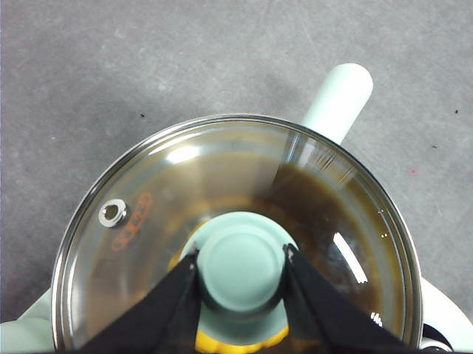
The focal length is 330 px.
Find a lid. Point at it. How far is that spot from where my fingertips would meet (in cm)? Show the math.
Where the fingertips would meet: at (244, 257), depth ≈ 12.3 cm
Lid: at (161, 202), depth ≈ 16.4 cm
Forward = object depth - fingertip depth = 16.4 - 12.3 = 4.1 cm
Right of the fingertips ≈ -4.0 cm
Down from the fingertips ≈ -1.7 cm
Straight-line distance = √(forward² + right² + down²) = √(4.1² + (-4.0)² + (-1.7)²) = 6.0 cm
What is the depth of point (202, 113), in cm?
34.2
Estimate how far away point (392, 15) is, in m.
0.40
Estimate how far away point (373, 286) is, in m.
0.15
